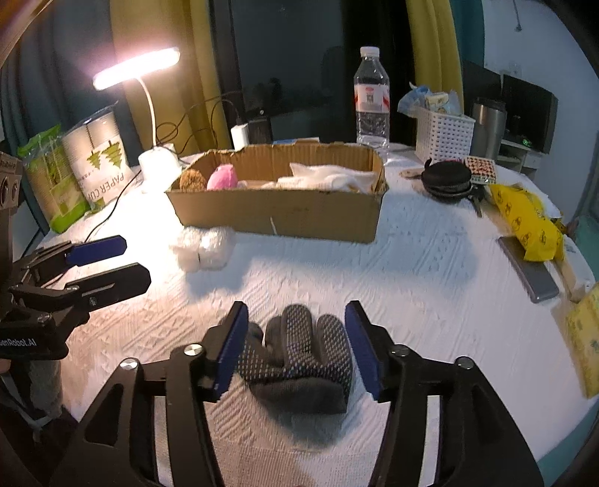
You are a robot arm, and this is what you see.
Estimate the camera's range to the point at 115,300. It's about 0.093 m away.
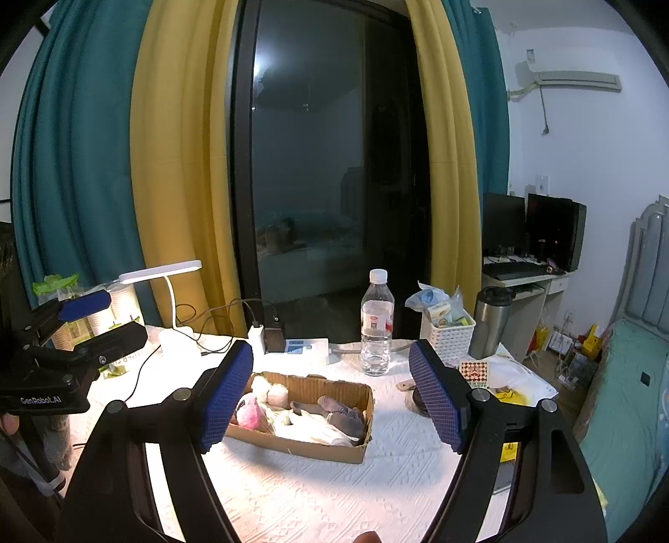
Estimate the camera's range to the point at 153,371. It's about 0.471 m away.
